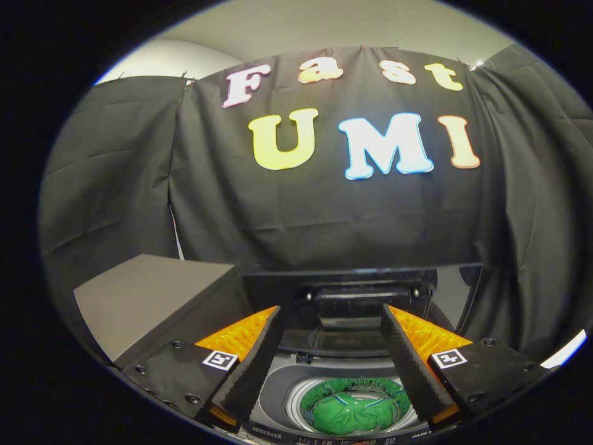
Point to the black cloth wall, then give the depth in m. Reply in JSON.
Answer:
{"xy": [330, 210], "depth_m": 0.802}

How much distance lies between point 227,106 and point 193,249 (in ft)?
2.830

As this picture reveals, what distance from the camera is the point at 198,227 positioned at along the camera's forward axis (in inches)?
37.22

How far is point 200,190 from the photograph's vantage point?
0.919m

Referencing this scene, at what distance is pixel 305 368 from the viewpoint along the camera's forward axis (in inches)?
11.63

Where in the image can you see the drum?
[305,395]

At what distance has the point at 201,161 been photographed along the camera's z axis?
35.61 inches

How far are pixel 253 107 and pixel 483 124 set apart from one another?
113.7 cm

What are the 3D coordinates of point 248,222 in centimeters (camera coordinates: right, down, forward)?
(-22.4, 0.0, 91.3)

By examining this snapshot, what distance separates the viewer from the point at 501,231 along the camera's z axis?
514 millimetres

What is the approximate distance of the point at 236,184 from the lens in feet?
2.946

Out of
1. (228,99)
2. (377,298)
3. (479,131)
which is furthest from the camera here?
(228,99)

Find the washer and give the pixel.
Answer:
(280, 386)

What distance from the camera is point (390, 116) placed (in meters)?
0.674

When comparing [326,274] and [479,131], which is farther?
[479,131]

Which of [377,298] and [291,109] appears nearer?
[377,298]

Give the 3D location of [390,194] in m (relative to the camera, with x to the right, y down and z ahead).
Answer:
(0.361, -0.127, 0.718)

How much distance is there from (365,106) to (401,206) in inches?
20.54

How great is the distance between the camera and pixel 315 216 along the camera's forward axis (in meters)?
0.824

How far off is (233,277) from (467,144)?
1.018 metres
